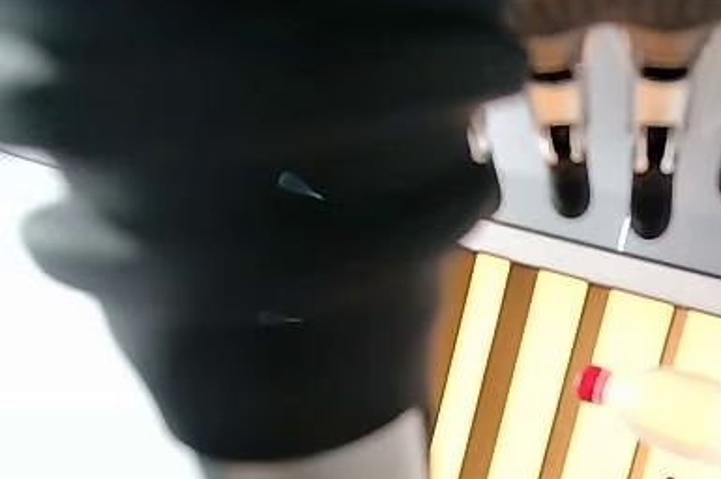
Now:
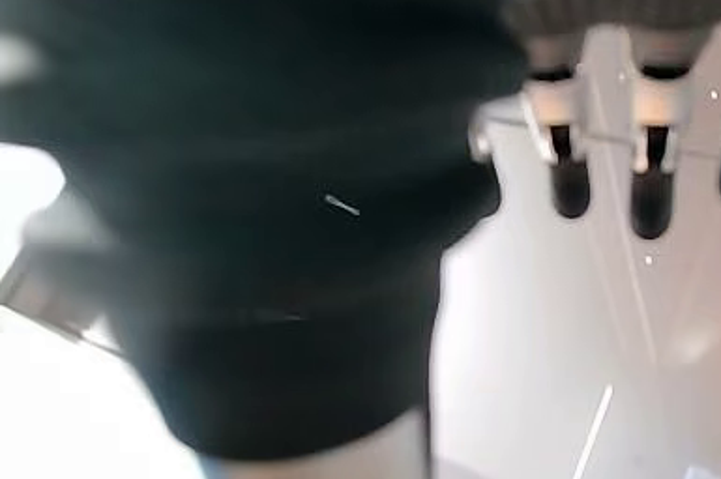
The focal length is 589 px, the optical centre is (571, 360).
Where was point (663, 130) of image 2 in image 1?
on the gripper
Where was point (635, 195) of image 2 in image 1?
on the gripper
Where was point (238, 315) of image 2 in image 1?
on the gripper
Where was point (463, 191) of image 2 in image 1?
on the gripper
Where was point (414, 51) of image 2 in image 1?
on the gripper
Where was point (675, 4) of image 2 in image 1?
on the gripper
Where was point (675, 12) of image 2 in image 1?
on the gripper
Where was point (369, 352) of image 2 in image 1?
on the gripper
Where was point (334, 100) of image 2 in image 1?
on the gripper
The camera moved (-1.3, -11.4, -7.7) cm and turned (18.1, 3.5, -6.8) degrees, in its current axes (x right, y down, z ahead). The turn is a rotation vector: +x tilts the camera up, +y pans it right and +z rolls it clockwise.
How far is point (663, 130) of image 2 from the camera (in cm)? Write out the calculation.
In image 1: it moves with the camera, so can't triangulate
Depth by eye ≈ 15.7 cm
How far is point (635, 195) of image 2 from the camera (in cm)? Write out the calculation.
In image 1: it moves with the camera, so can't triangulate
Depth by eye ≈ 18.3 cm
